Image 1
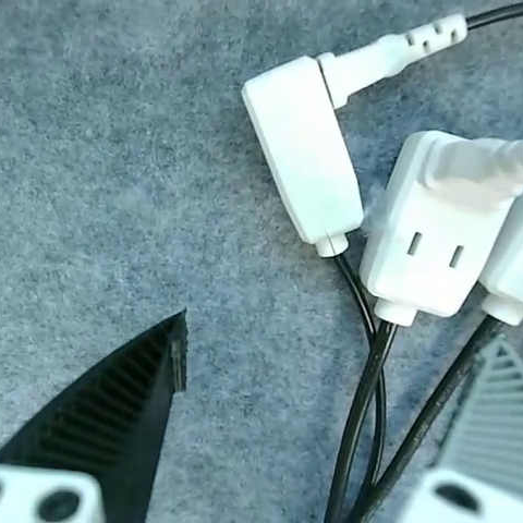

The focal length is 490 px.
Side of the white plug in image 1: right.
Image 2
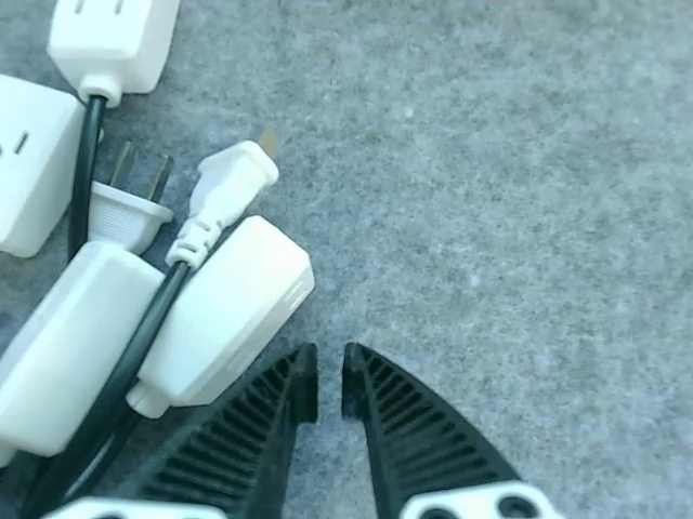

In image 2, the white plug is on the left.
